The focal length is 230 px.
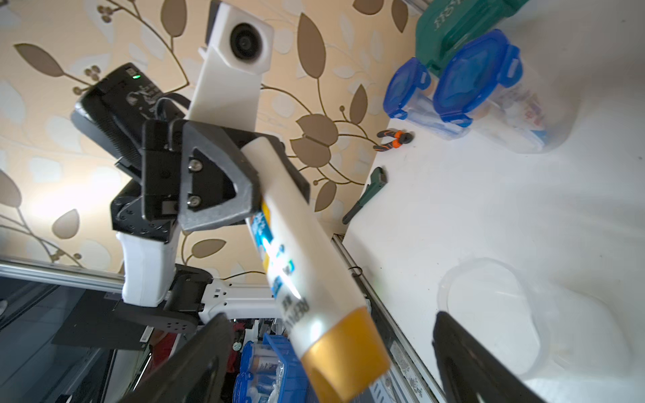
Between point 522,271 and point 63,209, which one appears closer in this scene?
point 522,271

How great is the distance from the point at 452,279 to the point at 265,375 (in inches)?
28.63

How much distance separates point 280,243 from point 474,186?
0.35 m

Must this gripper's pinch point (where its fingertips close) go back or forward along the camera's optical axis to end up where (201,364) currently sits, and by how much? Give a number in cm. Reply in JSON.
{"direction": "back", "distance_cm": 1.9}

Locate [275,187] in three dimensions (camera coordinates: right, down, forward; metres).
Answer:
(-0.030, -0.005, 0.129)

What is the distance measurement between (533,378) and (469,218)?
18.3 cm

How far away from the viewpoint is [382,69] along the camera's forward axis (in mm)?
686

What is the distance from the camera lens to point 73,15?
0.50 m

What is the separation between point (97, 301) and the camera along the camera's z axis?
73.1cm

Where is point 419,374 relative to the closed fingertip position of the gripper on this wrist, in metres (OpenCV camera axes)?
(0.140, 0.205, 0.252)

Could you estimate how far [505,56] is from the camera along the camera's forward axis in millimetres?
206

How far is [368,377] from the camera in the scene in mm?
87

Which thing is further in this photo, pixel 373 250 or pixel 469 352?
pixel 373 250

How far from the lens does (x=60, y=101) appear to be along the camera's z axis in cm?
52.9

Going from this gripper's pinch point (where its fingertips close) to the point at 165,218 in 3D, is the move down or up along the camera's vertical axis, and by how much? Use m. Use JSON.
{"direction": "up", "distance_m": 0.036}

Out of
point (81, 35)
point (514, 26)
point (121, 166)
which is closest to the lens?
point (121, 166)

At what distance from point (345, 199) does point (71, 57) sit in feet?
2.49

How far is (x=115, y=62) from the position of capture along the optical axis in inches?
20.89

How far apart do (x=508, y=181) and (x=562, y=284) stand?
0.424 feet

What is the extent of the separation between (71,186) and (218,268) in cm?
41.5

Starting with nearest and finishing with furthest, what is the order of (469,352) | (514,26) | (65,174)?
(469,352) < (514,26) < (65,174)

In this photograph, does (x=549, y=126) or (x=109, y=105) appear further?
(x=549, y=126)

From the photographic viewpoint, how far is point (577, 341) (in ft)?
0.70

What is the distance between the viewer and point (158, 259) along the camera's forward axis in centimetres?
27.6

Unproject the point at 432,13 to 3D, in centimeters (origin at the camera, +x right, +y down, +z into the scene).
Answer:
(23.7, -38.7, 50.9)

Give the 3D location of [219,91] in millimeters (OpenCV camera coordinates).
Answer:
(-83, -76, 173)

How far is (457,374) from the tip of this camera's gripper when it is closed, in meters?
0.05
